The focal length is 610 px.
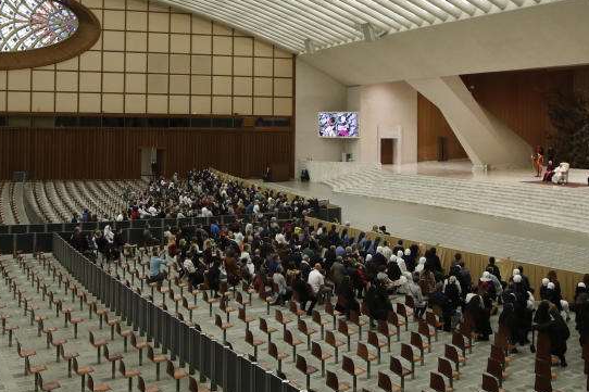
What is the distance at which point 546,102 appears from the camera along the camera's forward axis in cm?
3521

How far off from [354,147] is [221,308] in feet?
90.6

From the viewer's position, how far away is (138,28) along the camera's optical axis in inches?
1301

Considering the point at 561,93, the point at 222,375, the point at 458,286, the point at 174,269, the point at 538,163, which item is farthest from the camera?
the point at 561,93

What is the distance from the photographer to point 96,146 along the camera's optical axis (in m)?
33.2

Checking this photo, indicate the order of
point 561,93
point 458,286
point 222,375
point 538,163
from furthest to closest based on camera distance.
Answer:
1. point 561,93
2. point 538,163
3. point 458,286
4. point 222,375

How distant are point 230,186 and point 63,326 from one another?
15.7 meters

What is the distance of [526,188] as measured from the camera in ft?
78.2

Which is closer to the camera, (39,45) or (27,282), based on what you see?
(27,282)

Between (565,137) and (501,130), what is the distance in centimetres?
312

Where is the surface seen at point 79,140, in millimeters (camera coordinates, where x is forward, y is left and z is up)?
(32872, 11939, 3044)

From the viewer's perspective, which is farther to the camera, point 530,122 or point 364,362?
point 530,122

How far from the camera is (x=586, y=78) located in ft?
111

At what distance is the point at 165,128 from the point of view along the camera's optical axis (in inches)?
1360

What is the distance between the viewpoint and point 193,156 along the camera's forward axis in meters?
35.3

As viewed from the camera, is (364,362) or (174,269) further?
(174,269)

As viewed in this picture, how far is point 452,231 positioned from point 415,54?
36.8 ft

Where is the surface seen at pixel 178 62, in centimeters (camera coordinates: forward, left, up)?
(3405, 659, 763)

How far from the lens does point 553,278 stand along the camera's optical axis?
11.3 metres

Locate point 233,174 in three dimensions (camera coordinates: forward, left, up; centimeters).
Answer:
(3614, 365, 130)

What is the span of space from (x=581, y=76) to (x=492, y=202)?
14.3 meters

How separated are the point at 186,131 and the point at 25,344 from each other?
87.4 feet

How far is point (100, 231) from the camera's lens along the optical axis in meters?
15.6
